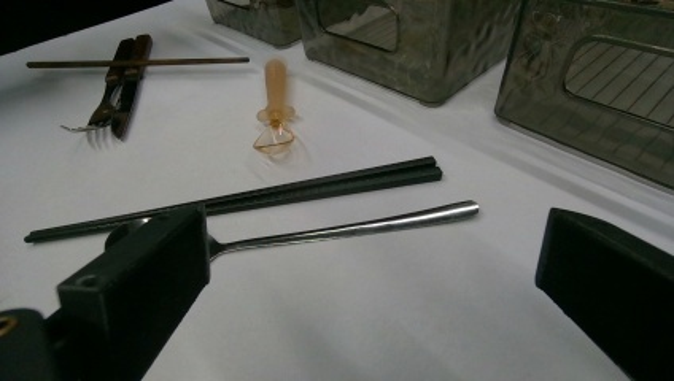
**Question:** Of the two, the point at [50, 305] and the point at [38, 175], which one is farther back?
**Answer:** The point at [38, 175]

**Question:** Of the two, the metal spoon seen at [342, 230] and the point at [522, 335], which one is farther back?
**Answer:** The metal spoon seen at [342, 230]

**Question:** Of the two, the point at [186, 262] and the point at [220, 262], which one is farther back?
**Answer:** The point at [220, 262]

**Question:** Of the two, the point at [356, 107] and the point at [232, 256], which one is farther back?
**Answer:** The point at [356, 107]

**Question:** how far away is the metal spoon seen at [342, 230] from the point at [50, 305]
Answer in millimetres.
**Answer:** Around 150 mm

**Question:** Estimate the true distance between the point at [220, 262] and the point at [522, 335]. Answer in millimetres.
**Answer:** Around 139 mm

